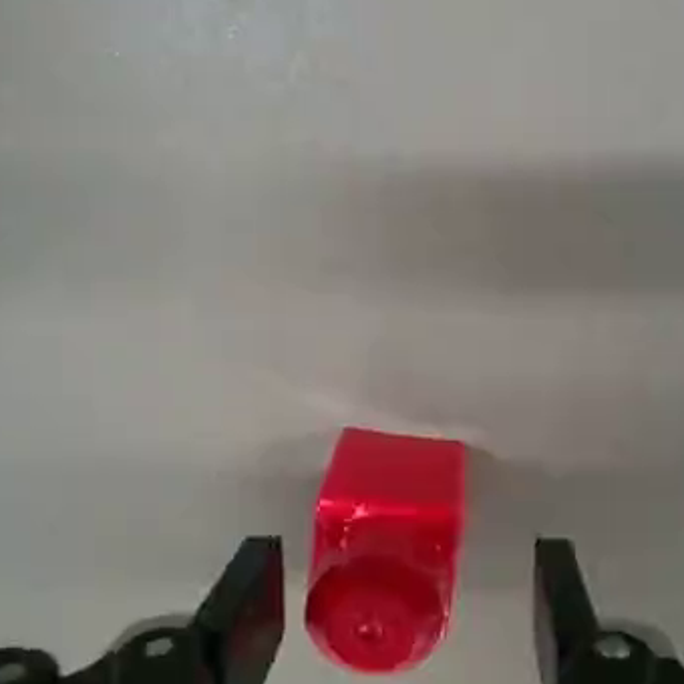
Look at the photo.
With the gripper opened to 4 centimeters, will the red block @ [393, 499] fit between the fingers? True or false? Answer: True
How far away from the viewer does the red block @ [393, 499] sit, in centimetres? Answer: 16.3
